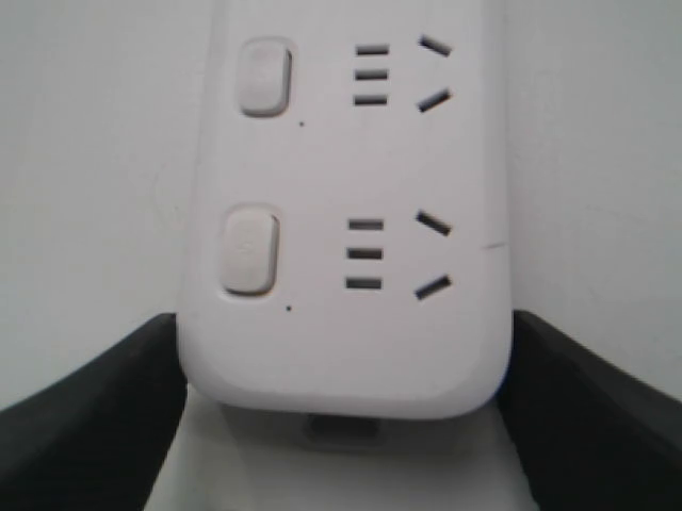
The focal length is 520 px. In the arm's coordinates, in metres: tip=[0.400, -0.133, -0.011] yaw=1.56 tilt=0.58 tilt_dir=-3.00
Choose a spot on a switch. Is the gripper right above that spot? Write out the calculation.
Switch: at (263, 75)
Going straight down, the gripper lands at: (346, 371)
Gap right in the image: about -0.018 m
Gap up in the image: about 0.067 m
Image right, in the arm's axes = (cos(yaw), sin(yaw)) = (cos(1.56), sin(1.56)) = (0.011, 1.000)
Image up, in the arm's axes = (-sin(yaw), cos(yaw)) = (-1.000, 0.011)
Move = gap right * image right + gap up * image up = -0.018 * (0.011, 1.000) + 0.067 * (-1.000, 0.011) = (-0.067, -0.017) m
Goal = tip + move = (0.400, -0.133) + (-0.067, -0.017) = (0.333, -0.150) m
Length of the move = sqrt((-0.067)^2 + (-0.017)^2) = 0.069 m
Lined up (within 0.02 m)? 0.069 >= 0.02, so no
